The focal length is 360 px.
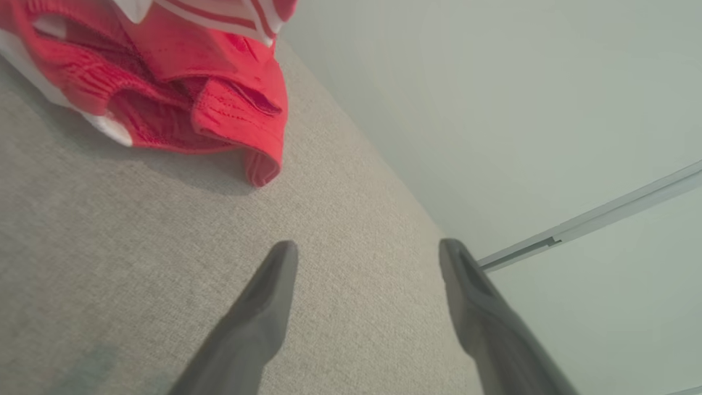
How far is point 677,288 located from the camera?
2.927ft

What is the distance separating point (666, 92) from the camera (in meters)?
0.655

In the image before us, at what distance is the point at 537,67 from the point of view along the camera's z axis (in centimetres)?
67.5

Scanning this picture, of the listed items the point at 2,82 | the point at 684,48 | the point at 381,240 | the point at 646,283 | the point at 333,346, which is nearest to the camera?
the point at 2,82

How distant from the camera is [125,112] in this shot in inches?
6.60

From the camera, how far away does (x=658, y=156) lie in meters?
0.725

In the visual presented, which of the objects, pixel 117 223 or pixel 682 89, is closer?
pixel 117 223

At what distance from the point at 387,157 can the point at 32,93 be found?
0.702 m

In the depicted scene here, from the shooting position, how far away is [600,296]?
3.119ft

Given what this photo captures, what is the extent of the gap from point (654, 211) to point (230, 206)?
0.981 m

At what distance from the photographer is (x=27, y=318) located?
12.1 cm

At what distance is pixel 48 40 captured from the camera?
146mm

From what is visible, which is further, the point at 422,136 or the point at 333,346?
the point at 422,136

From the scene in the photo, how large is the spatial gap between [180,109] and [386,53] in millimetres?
586

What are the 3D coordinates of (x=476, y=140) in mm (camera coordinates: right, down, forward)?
(271, -123, 771)

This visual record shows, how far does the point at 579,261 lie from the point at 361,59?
76.1cm

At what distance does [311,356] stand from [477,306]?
152 millimetres

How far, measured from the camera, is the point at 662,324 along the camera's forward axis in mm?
965

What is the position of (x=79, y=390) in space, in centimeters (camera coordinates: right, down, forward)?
(-9.6, 6.8, 12.2)

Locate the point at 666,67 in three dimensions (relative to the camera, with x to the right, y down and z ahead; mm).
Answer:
(591, -247, 633)

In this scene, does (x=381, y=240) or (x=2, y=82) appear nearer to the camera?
(x=2, y=82)

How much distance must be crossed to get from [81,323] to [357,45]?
0.676 m

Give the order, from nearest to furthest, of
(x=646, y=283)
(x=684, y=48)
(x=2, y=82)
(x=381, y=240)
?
1. (x=2, y=82)
2. (x=381, y=240)
3. (x=684, y=48)
4. (x=646, y=283)
